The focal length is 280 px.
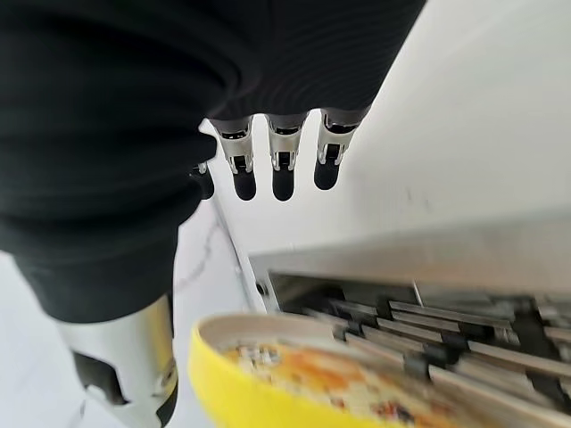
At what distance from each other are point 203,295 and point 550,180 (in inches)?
18.83

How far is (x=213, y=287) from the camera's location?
0.505 m

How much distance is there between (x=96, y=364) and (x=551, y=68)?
157mm

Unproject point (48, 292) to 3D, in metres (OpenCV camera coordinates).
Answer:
(-0.046, 0.013, 0.058)

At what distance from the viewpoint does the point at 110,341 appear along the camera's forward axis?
6.6 cm

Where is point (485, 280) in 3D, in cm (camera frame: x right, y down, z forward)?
(9.6, 2.3, 12.6)

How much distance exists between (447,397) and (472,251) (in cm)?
7.2

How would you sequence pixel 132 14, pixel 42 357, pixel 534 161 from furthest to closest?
1. pixel 42 357
2. pixel 534 161
3. pixel 132 14

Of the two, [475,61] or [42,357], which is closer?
[475,61]

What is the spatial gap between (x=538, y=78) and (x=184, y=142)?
0.377ft

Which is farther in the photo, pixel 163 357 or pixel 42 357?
pixel 42 357

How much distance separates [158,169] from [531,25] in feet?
0.405

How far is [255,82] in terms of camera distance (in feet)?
0.242

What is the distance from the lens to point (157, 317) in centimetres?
7.1

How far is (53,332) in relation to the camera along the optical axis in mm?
427

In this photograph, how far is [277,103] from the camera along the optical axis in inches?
3.43

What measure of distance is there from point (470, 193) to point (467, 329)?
71 millimetres

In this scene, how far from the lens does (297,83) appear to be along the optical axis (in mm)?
79

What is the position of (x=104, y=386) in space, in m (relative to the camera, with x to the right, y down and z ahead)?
(-0.042, 0.040, 0.071)

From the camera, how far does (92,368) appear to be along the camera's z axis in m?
0.069

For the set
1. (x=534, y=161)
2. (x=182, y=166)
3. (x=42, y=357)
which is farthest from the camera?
(x=42, y=357)

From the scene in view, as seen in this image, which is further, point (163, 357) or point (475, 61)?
point (475, 61)

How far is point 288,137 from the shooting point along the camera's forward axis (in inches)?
5.58
